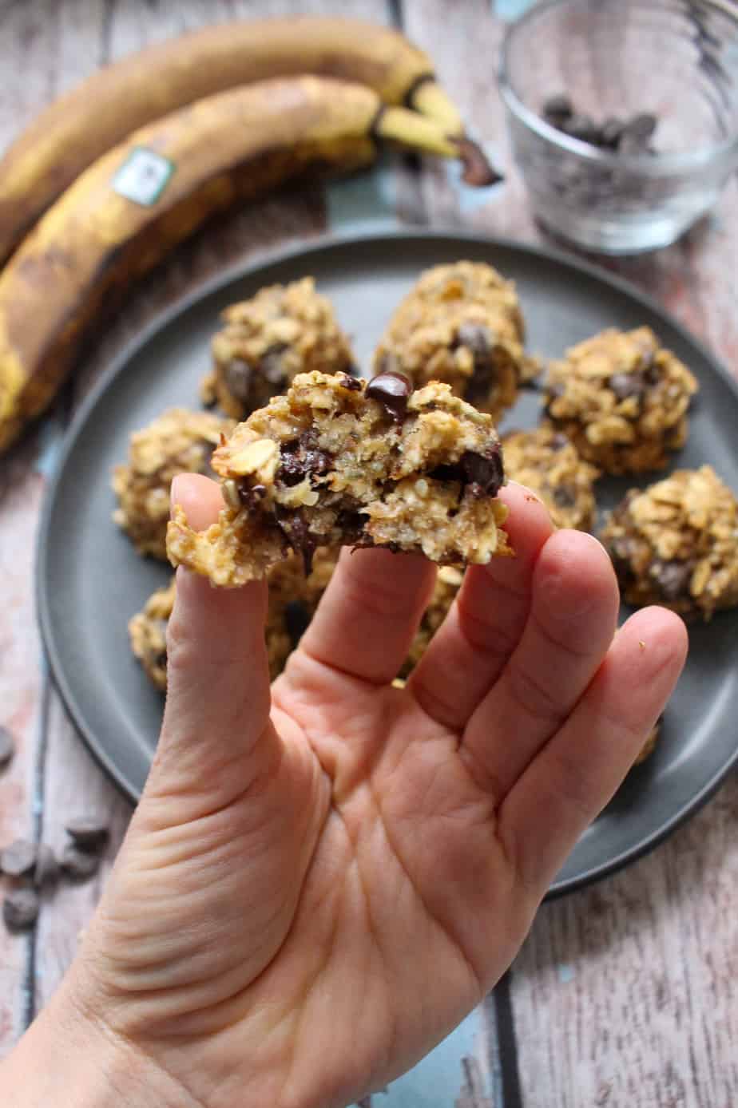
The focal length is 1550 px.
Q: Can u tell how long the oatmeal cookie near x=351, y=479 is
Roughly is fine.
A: ~51 millimetres
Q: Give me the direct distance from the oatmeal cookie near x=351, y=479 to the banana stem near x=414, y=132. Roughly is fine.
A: ~214 millimetres
